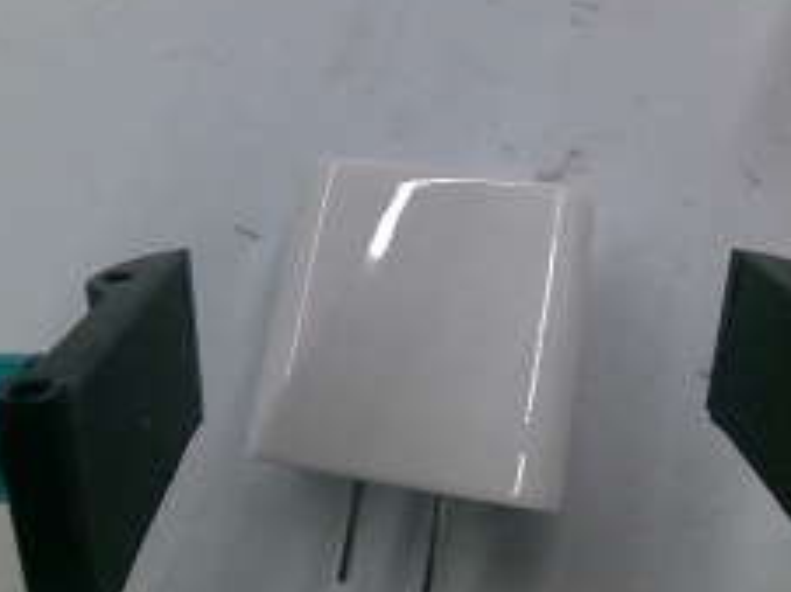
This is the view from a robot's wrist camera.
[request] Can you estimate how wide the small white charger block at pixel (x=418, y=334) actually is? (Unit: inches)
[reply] Somewhere near 1.8 inches.
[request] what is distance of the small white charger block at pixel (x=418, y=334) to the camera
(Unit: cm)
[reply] About 11.1 centimetres from the camera.
